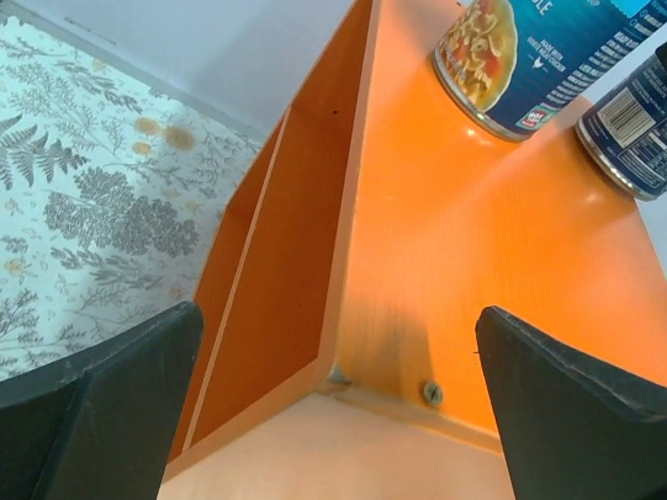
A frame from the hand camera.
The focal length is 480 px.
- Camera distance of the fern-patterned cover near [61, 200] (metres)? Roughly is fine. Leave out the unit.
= 0.50
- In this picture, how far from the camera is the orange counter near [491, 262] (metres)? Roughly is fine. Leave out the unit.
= 0.21
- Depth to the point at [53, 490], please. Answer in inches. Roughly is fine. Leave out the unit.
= 3
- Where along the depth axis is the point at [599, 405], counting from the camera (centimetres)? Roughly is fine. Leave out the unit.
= 7
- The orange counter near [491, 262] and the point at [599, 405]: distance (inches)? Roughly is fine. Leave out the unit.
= 6
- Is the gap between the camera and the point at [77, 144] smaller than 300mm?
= no
